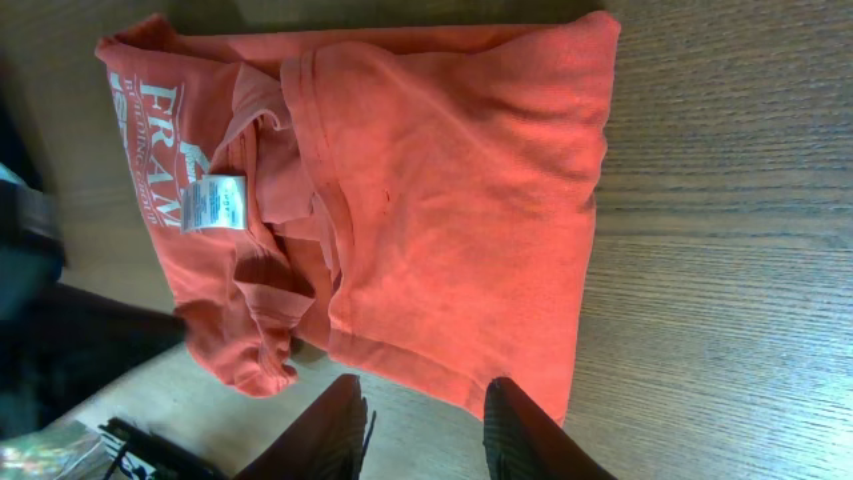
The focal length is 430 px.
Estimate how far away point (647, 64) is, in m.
0.166
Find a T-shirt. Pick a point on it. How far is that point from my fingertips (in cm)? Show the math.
Where the fingertips would meet: at (421, 397), depth ≈ 9.5 cm
T-shirt: at (409, 138), depth ≈ 19.3 cm
Forward = object depth − fingertip depth = 19.3 − 9.5 = 9.8 cm
Right of the fingertips ≈ -0.6 cm
Down from the fingertips ≈ -8.0 cm
Distance = √(forward² + right² + down²) = √(9.8² + (-0.6)² + (-8.0)²) = 12.7 cm
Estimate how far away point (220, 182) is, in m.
0.247
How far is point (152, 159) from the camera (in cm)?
28.6
